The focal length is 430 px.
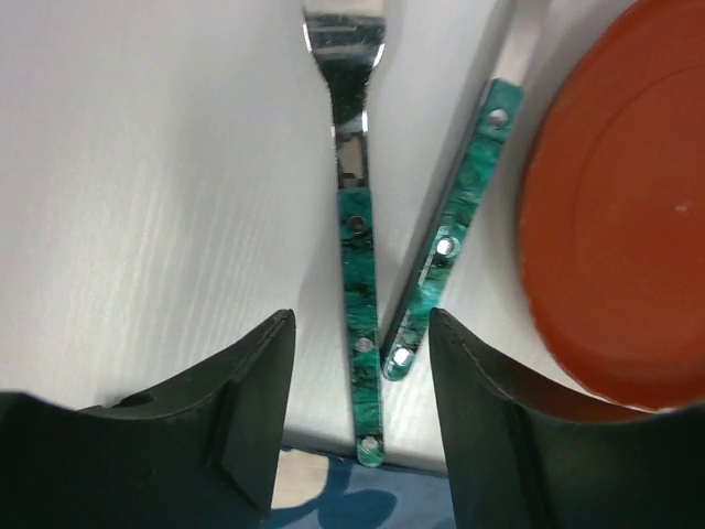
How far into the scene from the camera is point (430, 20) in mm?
140

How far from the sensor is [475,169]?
0.146 meters

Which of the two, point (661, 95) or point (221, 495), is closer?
point (221, 495)

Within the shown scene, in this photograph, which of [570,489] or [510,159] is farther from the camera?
[510,159]

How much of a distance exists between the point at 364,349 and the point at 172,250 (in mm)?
77

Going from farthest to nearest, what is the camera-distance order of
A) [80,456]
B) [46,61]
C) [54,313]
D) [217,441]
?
1. [54,313]
2. [46,61]
3. [217,441]
4. [80,456]

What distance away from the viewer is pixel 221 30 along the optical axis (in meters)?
0.132

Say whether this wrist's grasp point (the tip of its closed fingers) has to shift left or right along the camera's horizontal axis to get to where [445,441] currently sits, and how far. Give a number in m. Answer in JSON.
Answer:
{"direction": "right", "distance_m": 0.024}

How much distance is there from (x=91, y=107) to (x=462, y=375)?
0.135 meters

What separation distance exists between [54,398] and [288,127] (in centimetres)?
13.0

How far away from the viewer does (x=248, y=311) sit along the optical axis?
15.8cm

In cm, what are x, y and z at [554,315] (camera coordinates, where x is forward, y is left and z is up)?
(17.3, -7.9, -2.0)

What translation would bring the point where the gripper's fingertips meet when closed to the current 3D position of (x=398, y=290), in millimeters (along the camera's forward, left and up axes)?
(15, -14, 10)

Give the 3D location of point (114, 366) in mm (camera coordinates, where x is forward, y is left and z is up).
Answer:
(156, 89, -37)

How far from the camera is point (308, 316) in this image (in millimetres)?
162

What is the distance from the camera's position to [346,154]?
0.139 m

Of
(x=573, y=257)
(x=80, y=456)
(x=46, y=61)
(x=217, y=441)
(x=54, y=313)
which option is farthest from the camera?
(x=573, y=257)

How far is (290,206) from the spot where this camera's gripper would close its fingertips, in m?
0.047

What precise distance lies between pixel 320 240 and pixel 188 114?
0.195ft

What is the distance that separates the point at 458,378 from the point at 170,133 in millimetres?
115

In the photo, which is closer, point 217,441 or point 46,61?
point 217,441

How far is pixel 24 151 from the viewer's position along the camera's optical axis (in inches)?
5.24

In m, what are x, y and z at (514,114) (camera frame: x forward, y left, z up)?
(0.142, -0.052, 0.050)

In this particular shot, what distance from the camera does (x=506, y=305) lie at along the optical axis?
0.174 meters

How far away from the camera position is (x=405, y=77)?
0.144m

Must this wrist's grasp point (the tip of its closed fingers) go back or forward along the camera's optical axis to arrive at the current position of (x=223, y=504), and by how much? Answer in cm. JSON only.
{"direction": "back", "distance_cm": 7.3}
